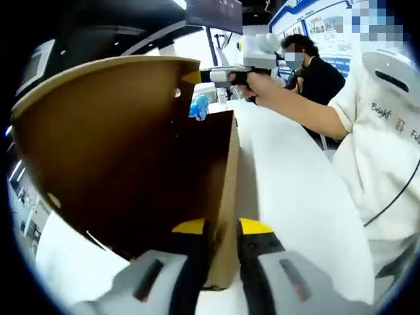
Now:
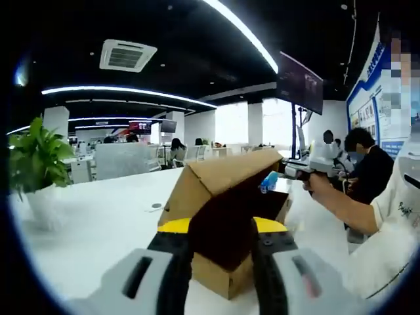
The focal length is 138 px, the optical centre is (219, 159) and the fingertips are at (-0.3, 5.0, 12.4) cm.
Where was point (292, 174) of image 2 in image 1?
[222, 78]
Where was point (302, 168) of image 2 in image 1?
[235, 69]
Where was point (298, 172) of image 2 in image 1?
[230, 75]
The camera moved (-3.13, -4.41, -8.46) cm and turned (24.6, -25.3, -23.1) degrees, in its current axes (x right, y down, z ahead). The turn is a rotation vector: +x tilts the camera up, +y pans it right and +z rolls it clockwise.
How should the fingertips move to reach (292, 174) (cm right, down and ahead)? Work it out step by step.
Match in image 1: (222, 78)
Lens distortion: too large to triangulate
Estimated depth ≈ 30.4 cm
Right of the camera ≈ 17.7 cm
Down from the camera ≈ 3.5 cm
Offset = (right, down, depth) - fingertips = (17.7, 3.5, 30.4) - (-0.3, 5.0, 12.4) = (18.0, -1.5, 18.0) cm
Between the fingers? no
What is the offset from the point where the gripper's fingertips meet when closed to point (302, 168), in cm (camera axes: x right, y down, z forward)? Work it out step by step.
Match in image 1: (235, 69)
Lens distortion: too large to triangulate
Estimated depth ≈ 29.5 cm
Right of the camera ≈ 20.3 cm
Down from the camera ≈ 2.1 cm
Offset = (right, down, depth) - fingertips = (20.3, 2.1, 29.5) - (-0.3, 5.0, 12.4) = (20.6, -2.9, 17.1) cm
Between the fingers? no
